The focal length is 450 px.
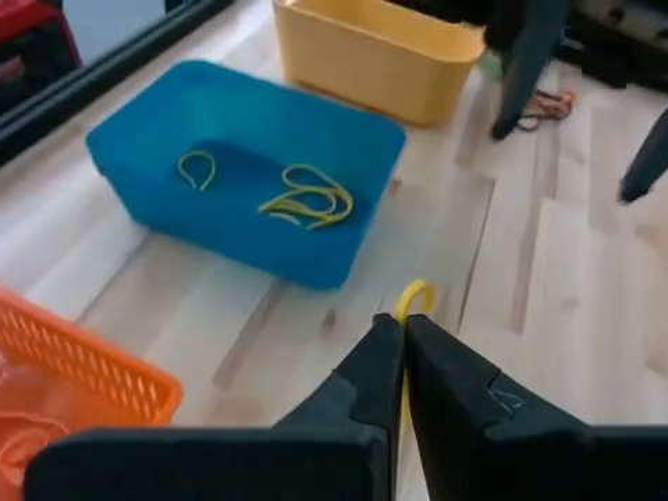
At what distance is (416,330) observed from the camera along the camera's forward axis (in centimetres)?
9.4

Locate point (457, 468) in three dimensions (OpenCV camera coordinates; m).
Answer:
(0.019, 0.033, 0.066)

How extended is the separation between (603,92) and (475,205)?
11.65 inches

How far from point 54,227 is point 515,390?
0.343m

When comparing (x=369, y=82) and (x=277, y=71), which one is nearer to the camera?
(x=369, y=82)

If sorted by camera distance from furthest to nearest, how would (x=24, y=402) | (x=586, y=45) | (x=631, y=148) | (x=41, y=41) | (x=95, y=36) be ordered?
(x=95, y=36) > (x=41, y=41) > (x=631, y=148) > (x=24, y=402) > (x=586, y=45)

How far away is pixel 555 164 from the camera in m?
0.428

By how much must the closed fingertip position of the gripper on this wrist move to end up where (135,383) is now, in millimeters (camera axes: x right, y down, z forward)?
(-112, 43, 112)

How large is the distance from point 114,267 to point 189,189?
0.085 meters

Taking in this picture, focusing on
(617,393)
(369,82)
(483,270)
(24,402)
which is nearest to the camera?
(24,402)

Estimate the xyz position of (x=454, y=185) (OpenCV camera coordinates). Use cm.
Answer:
(10.7, -5.7, 39.4)

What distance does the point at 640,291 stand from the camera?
1.116 feet

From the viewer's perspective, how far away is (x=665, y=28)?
0.545 ft

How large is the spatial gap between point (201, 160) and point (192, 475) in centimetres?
36.7

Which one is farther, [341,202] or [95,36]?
[95,36]

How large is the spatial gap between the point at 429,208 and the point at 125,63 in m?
0.316

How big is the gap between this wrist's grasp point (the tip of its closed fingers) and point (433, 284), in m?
0.224

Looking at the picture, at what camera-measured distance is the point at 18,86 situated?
1453 mm

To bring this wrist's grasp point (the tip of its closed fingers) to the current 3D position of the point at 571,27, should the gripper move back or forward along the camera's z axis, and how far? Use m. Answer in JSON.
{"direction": "forward", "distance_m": 0.080}

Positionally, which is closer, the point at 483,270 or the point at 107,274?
the point at 107,274

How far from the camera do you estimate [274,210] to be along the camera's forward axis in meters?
0.353

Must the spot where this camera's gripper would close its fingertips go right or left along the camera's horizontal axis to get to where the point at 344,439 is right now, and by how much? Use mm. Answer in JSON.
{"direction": "left", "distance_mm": 16}

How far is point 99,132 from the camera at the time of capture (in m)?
0.292

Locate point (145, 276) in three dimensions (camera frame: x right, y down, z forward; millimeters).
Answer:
(-125, 17, 307)

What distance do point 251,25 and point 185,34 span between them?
7.6cm

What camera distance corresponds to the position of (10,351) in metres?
0.259

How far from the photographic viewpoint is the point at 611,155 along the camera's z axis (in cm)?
44.7
